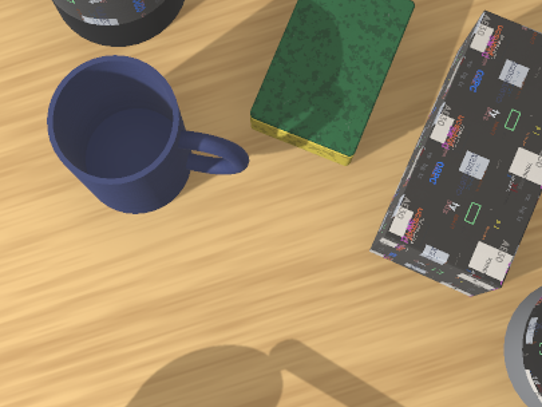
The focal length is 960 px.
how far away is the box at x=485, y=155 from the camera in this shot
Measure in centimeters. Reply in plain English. From where the picture was taken, the box at x=485, y=155 is about 51.4 cm away.
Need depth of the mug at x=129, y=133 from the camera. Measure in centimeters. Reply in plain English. The mug at x=129, y=133 sits 58.5 cm from the camera.
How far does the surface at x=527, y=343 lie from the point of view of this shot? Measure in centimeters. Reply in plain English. Looking through the camera, the surface at x=527, y=343 is about 52.2 cm away.
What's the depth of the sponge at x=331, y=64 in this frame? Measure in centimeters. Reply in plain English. Along the camera's viewing axis, the sponge at x=331, y=64 is 56.2 cm out.
